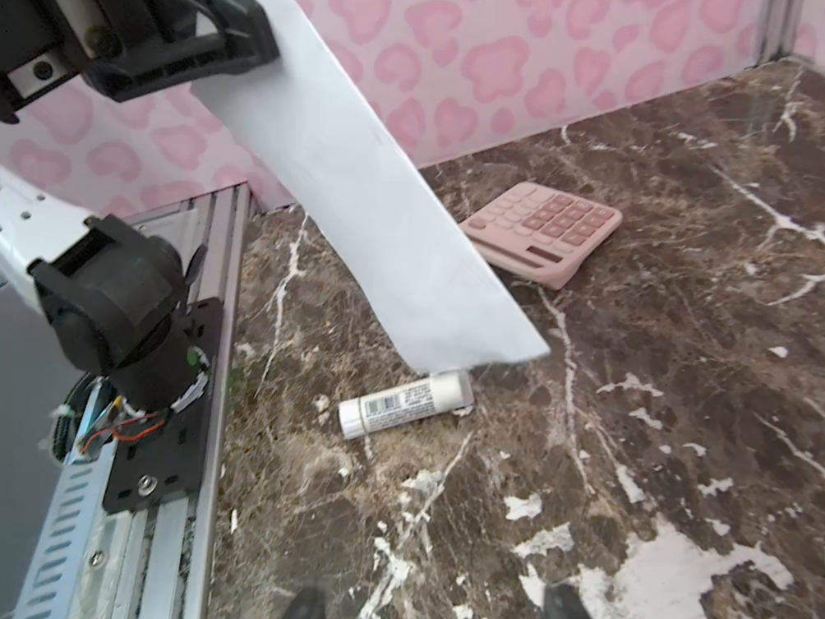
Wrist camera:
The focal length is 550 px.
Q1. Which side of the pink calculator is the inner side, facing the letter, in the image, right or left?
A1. left

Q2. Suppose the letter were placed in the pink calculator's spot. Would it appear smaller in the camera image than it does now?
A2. yes

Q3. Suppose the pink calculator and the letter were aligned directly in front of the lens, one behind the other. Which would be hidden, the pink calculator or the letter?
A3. the pink calculator

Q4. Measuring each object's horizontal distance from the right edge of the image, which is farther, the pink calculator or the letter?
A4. the letter

